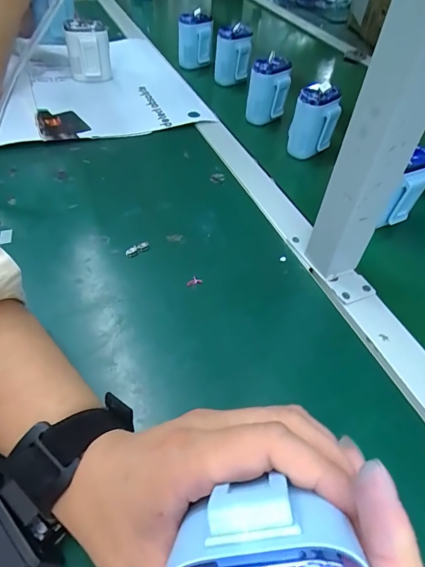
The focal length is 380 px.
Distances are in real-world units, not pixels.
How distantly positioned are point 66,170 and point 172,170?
0.439ft

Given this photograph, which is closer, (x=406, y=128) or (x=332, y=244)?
(x=406, y=128)

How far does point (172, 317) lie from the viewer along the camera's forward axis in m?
0.334

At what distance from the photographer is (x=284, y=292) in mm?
365

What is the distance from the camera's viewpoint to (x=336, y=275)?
14.57 inches

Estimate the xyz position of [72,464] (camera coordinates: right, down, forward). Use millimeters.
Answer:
(-69, 89, 183)

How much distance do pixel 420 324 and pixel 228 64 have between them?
58.2cm

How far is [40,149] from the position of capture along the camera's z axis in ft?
1.643

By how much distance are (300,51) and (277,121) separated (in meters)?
0.725

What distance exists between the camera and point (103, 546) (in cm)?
15.1

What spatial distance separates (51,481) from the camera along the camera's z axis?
0.182 meters

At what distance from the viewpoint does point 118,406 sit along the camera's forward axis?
21.9 cm

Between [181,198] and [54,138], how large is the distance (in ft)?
0.682

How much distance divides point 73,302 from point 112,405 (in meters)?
0.147

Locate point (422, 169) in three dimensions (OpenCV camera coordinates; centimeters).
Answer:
(21.4, -11.7, 38.7)

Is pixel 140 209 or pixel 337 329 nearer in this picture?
pixel 337 329

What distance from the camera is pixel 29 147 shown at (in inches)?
19.72

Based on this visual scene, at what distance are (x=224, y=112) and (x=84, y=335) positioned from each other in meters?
0.593

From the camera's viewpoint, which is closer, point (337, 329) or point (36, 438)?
point (36, 438)

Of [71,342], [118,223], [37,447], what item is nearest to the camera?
[37,447]

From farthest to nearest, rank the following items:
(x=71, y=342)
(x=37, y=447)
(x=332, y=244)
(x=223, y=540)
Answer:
(x=332, y=244) > (x=71, y=342) > (x=37, y=447) > (x=223, y=540)

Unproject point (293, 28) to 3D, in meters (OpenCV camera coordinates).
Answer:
(0.237, -0.749, 1.117)

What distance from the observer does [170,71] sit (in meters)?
0.777
